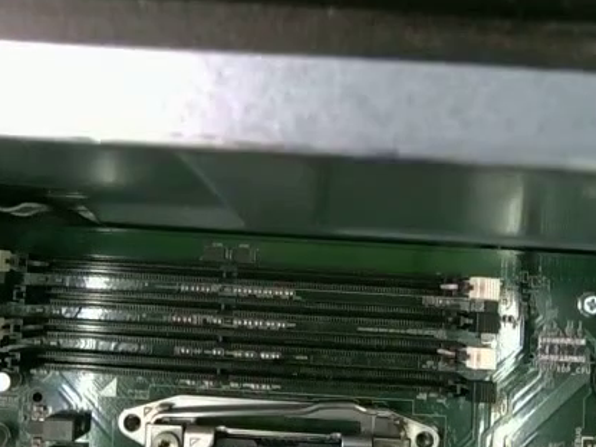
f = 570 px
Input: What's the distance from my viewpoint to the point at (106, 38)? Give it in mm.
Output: 38 mm.
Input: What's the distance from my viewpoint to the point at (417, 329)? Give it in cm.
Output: 18.0 cm.
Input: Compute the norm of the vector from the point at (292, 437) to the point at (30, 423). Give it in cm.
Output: 8.5 cm.
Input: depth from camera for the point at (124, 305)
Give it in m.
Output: 0.183 m.
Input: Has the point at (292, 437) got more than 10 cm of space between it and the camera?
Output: Yes.
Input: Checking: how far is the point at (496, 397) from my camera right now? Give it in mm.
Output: 182 mm.
